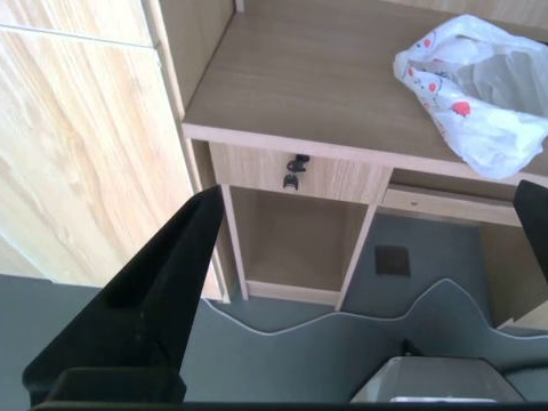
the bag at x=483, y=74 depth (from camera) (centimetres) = 67.6
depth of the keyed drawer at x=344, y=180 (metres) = 0.617
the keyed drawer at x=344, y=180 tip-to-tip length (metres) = 0.288
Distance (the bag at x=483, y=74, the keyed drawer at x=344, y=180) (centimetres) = 33.3
